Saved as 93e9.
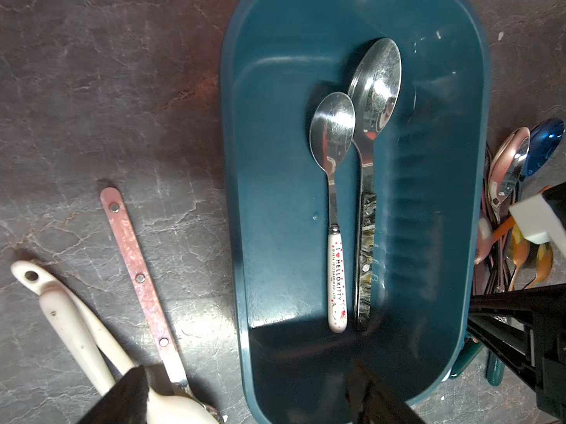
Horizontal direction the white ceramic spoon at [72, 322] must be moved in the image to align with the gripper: right.
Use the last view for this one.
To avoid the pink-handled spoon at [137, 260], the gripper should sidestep right.
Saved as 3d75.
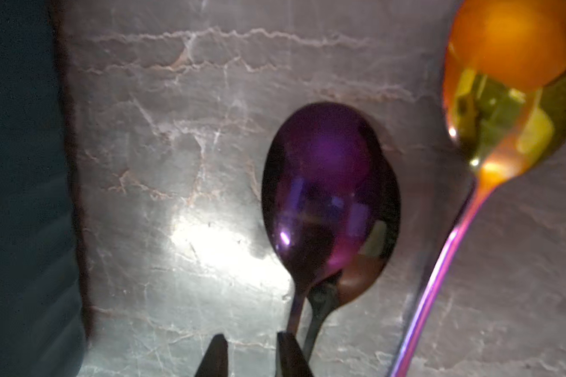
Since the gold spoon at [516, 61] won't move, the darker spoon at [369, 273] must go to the right in the image to meet it.
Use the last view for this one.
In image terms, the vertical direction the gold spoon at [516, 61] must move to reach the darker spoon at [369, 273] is down.
